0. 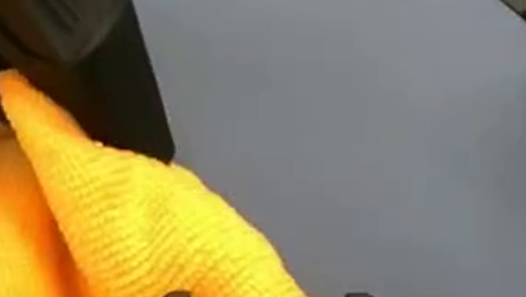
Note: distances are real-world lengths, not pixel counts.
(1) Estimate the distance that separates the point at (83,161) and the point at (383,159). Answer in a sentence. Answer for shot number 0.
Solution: It comes to 2.8 inches.
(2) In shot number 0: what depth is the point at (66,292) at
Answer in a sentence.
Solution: Its depth is about 4.8 inches.
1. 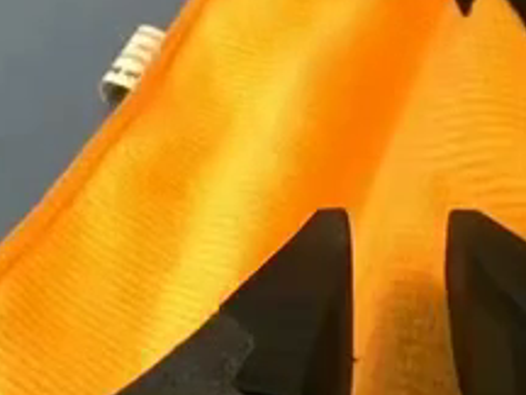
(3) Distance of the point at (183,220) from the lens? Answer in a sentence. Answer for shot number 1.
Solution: It's 7.5 inches away.
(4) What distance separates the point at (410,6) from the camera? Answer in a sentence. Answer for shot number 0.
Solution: I'd estimate 7.0 inches.
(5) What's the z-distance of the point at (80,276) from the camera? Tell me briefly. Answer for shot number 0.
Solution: 4.9 inches, roughly.
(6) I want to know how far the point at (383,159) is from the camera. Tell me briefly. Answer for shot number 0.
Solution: Estimated at 5.7 inches.
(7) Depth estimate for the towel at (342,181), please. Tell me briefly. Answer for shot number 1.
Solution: Somewhere near 7.0 inches.
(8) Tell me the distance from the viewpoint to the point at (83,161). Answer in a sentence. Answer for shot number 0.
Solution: It's roughly 4.6 inches from the lens.
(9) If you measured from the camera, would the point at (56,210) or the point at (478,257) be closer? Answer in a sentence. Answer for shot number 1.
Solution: That's the point at (478,257).
